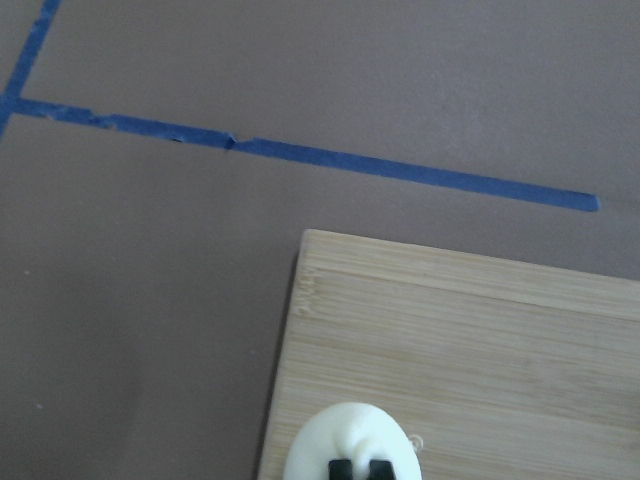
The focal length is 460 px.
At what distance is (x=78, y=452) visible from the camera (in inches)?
7.98

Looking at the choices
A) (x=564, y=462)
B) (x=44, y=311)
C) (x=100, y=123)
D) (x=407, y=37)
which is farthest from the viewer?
(x=407, y=37)

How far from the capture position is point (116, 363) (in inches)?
8.45

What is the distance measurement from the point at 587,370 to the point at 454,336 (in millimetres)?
59

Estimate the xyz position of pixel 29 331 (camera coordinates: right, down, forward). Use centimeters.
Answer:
(-13.8, 4.4, 21.8)

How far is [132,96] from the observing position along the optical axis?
0.258 metres

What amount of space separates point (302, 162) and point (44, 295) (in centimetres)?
14.4

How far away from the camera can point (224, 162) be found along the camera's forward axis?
0.247m

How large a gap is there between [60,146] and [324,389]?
7.41 inches

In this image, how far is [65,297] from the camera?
0.733 ft

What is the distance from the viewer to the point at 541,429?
0.635 ft

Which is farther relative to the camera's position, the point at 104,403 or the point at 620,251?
the point at 620,251

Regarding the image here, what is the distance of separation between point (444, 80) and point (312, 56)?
7.7 cm

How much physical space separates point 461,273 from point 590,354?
6.5cm

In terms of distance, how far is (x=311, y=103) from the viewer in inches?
10.20

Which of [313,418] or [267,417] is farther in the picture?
[267,417]

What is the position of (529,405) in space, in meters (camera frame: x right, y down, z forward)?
(0.088, 0.071, 0.196)

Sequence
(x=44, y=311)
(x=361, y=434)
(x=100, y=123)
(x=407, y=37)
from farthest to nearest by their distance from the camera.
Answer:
(x=407, y=37) → (x=100, y=123) → (x=44, y=311) → (x=361, y=434)

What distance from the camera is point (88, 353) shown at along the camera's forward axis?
0.216 m

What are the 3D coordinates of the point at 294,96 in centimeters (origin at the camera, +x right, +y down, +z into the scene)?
(-1.5, -8.0, 26.0)

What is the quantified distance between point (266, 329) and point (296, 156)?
93 mm

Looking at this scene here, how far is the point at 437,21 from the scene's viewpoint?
0.279m
